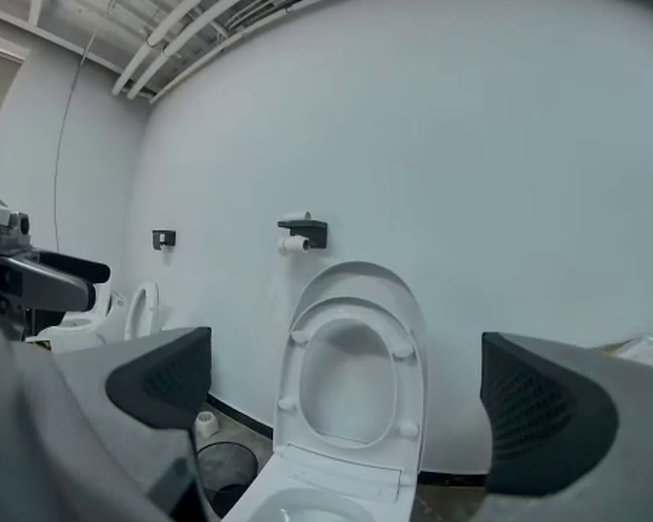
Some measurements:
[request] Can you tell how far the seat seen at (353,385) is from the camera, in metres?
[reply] In camera coordinates, the seat seen at (353,385) has a depth of 0.522 m.
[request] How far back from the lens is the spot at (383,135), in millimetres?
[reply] In camera coordinates, the spot at (383,135) has a depth of 685 mm.
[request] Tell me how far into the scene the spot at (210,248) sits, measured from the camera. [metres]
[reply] The distance between the lens and the spot at (210,248) is 1.104 m.
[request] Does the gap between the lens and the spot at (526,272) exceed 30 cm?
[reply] Yep.
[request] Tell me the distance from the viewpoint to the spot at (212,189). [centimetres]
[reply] Relative to the camera, the spot at (212,189) sits at a depth of 110.1 cm.
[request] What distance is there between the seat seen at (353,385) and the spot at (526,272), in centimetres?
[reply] From the seat seen at (353,385) to the spot at (526,272) it is 59.9 cm.
